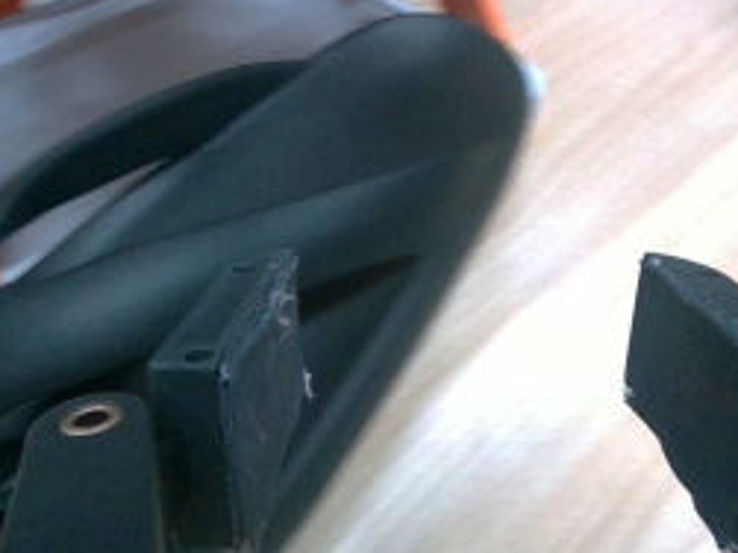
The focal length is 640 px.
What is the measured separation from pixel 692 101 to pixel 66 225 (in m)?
0.276

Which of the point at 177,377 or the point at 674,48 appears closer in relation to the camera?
the point at 177,377

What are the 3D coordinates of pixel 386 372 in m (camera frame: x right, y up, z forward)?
(0.005, -0.027, 0.184)

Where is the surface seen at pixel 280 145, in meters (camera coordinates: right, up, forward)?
(-0.030, 0.046, 0.226)

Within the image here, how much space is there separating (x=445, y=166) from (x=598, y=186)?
0.277 feet

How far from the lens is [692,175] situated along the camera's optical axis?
259 millimetres

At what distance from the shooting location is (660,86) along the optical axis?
30.1 cm

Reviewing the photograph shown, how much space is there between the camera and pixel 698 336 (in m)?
0.083

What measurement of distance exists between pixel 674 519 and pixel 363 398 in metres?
0.092

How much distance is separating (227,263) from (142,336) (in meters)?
0.029

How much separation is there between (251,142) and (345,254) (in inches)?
2.84

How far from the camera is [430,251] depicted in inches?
7.77

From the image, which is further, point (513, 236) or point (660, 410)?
point (513, 236)

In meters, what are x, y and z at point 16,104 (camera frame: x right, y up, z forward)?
(-0.167, 0.082, 0.314)

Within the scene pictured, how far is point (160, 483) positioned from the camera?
6.4 cm

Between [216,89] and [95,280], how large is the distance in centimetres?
9.6

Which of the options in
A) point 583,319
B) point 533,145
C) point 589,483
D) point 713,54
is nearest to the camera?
point 589,483

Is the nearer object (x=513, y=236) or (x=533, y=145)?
(x=513, y=236)

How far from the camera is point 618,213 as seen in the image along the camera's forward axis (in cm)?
24.7

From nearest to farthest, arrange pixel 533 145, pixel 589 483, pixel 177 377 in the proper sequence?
1. pixel 177 377
2. pixel 589 483
3. pixel 533 145

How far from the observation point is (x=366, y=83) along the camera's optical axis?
0.244 metres

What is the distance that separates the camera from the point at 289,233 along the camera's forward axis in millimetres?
175

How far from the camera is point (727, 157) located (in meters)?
0.265
